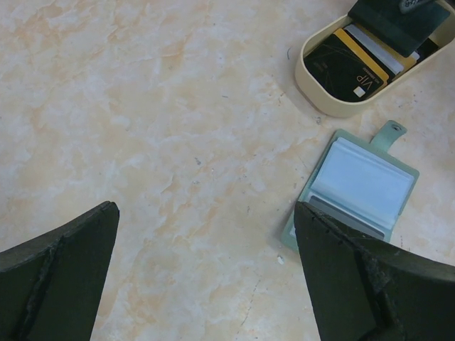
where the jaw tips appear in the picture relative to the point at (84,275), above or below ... above
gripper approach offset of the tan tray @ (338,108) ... 0.19 m
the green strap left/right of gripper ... right
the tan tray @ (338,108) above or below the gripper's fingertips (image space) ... above
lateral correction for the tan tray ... right
